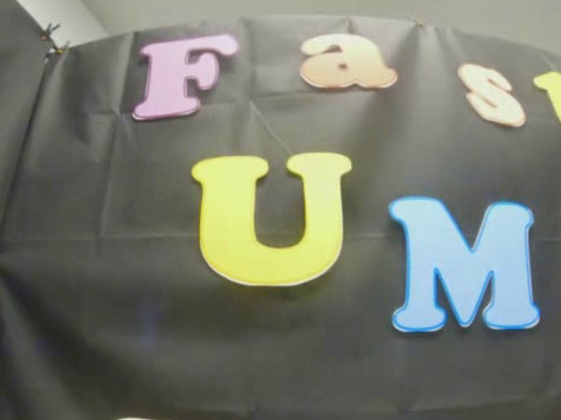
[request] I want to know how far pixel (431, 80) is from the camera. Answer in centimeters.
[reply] approximately 99.5 centimeters
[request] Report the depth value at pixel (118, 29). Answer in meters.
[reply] approximately 2.379 meters
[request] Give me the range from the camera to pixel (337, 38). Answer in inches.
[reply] approximately 43.4 inches
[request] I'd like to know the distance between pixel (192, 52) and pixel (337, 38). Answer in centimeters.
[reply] approximately 45.2 centimeters
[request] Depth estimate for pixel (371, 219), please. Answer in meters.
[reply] approximately 0.842 meters
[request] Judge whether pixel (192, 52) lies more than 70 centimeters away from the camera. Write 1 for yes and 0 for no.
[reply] 1
